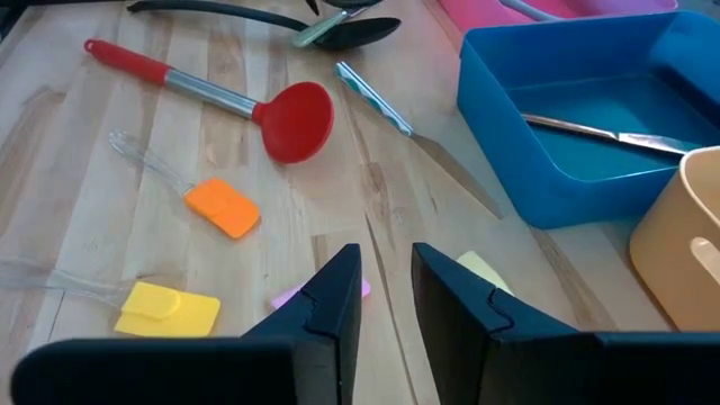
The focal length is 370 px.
What is the full left/right, up/down, forward/back move of the jaws toward the orange handle?
a: 11 inches right, 3 inches up and 13 inches forward
b: 11 inches left, 3 inches up and 13 inches forward
c: 11 inches right, 3 inches down and 13 inches forward
d: 11 inches left, 3 inches down and 13 inches forward
b: 11 inches left, 3 inches up and 13 inches forward
